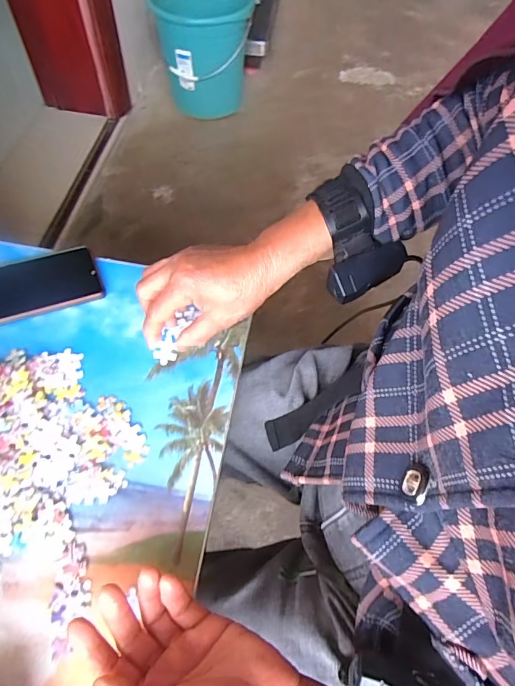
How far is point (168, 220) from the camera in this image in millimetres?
1245

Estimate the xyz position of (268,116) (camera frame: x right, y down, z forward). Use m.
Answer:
(0.039, -0.773, 1.511)

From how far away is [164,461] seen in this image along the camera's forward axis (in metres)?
0.38

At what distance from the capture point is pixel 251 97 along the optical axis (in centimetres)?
156.5

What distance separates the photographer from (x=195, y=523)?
1.153 feet

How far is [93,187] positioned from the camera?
1252 mm

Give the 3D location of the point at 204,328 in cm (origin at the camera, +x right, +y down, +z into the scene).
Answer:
(-4.8, -1.2, 38.5)

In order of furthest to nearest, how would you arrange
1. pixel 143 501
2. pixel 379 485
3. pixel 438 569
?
pixel 143 501 > pixel 379 485 > pixel 438 569

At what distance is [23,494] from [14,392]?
9.6cm

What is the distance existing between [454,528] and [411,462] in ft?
0.14

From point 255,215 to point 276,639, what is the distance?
1.15 metres

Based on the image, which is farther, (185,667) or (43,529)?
(43,529)

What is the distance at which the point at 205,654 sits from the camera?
0.873 ft

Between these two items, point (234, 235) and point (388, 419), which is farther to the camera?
point (234, 235)

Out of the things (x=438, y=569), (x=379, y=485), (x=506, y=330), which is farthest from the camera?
(x=379, y=485)

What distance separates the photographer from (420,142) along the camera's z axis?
1.137 ft

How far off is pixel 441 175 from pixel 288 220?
12.8 centimetres

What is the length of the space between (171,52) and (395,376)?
1.38 meters

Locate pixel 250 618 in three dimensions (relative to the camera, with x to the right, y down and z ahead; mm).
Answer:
(-6, 231, 341)

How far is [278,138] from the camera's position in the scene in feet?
4.79

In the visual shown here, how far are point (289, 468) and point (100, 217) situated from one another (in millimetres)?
1070

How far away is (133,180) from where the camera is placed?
1.30 metres

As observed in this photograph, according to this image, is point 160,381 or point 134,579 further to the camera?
point 160,381
